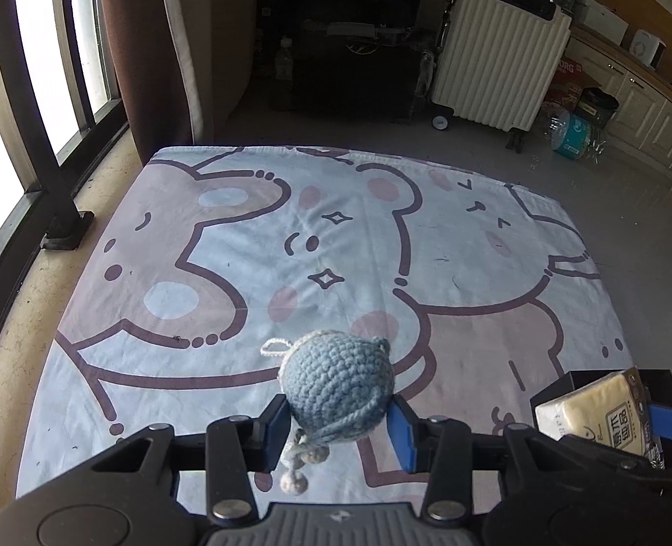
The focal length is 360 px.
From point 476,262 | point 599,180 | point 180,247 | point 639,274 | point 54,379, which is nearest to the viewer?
point 54,379

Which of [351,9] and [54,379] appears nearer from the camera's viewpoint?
[54,379]

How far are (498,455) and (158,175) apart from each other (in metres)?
0.557

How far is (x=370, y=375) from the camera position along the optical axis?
0.138 metres

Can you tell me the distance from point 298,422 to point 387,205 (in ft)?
1.295

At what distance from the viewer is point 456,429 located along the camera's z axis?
0.089m

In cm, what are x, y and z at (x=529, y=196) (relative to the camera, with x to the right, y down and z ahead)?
(33.5, -14.3, 56.3)

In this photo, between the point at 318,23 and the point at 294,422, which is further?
the point at 318,23

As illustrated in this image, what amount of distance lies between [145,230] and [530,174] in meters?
1.055

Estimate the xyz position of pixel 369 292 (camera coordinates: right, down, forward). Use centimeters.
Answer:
(3.6, 2.0, 38.8)

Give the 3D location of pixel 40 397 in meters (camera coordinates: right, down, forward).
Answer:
(-0.317, 0.118, 0.274)

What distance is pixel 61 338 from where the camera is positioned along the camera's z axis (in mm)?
322

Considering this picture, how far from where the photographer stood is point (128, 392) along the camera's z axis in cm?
29.0

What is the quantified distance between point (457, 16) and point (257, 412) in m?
1.075

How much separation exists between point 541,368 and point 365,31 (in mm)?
937

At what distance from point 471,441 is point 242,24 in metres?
0.996

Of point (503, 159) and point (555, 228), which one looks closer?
point (555, 228)

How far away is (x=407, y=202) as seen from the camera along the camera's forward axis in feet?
1.650

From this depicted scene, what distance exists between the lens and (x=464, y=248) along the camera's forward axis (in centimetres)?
45.5

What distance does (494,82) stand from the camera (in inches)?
36.62

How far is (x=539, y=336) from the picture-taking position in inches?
14.93

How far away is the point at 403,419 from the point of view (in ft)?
0.372

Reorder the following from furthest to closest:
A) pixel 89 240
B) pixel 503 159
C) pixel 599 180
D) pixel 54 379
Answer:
pixel 599 180, pixel 503 159, pixel 89 240, pixel 54 379
